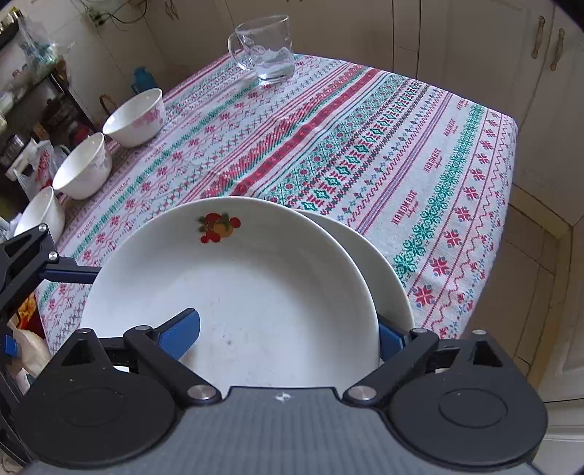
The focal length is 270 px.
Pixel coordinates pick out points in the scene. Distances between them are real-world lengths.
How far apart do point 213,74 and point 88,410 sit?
0.547 metres

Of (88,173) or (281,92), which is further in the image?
(281,92)

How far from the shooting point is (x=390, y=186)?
0.228m

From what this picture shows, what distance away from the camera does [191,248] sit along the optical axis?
0.559ft

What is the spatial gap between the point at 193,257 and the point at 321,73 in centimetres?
34.4

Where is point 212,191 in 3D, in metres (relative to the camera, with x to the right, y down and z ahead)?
(-0.072, -0.062, 0.271)

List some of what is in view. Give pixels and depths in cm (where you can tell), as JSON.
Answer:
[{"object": "top plate", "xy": [234, 292], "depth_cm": 16.3}, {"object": "glass mug", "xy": [266, 48]}, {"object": "striped cloth", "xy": [365, 128], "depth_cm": 27.2}]

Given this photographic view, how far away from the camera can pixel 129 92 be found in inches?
55.43

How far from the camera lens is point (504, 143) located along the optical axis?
0.223 metres

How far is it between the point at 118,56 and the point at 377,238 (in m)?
1.969

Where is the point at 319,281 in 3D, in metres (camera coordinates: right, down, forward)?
(0.020, 0.017, 0.145)

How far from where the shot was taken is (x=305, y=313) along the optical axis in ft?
0.481

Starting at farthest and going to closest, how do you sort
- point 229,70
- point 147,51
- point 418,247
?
point 147,51 > point 229,70 > point 418,247

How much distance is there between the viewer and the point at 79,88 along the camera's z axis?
1122 millimetres

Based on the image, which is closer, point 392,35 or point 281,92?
point 281,92

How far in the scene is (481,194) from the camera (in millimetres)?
202

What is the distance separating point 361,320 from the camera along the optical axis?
0.122 meters

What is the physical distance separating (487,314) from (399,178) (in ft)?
2.325
